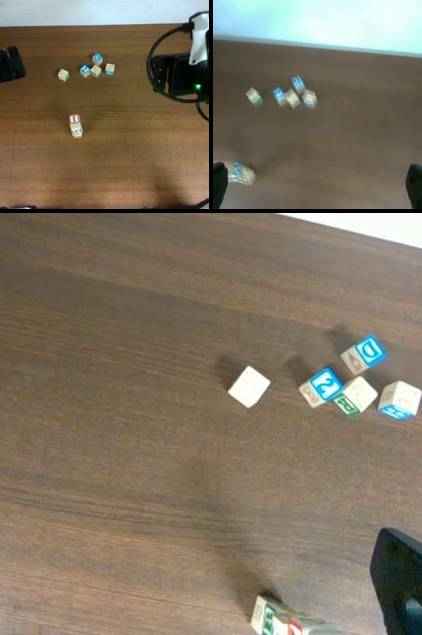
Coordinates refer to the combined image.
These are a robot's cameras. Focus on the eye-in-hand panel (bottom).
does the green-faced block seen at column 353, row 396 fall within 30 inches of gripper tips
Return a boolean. true
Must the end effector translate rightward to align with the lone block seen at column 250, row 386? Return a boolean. true
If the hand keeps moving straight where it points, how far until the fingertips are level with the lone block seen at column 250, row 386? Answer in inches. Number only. 13.4
